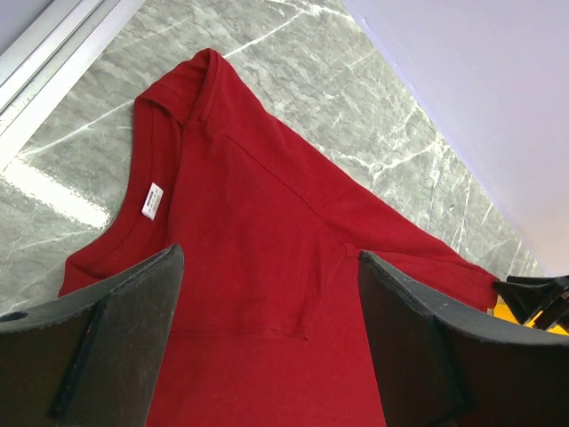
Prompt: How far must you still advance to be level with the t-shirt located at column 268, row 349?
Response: Around 3.9 centimetres to go.

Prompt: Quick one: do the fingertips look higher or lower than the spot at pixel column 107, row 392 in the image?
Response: The fingertips are higher in the image.

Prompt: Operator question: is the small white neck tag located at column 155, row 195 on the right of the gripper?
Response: No.

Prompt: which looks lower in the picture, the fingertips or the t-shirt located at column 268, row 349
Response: The t-shirt located at column 268, row 349 is lower in the picture.

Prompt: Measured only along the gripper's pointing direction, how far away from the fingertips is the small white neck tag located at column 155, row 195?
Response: Roughly 11.5 centimetres ahead of the tips.

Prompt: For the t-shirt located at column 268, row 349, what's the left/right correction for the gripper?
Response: It comes to 1.0 centimetres left.

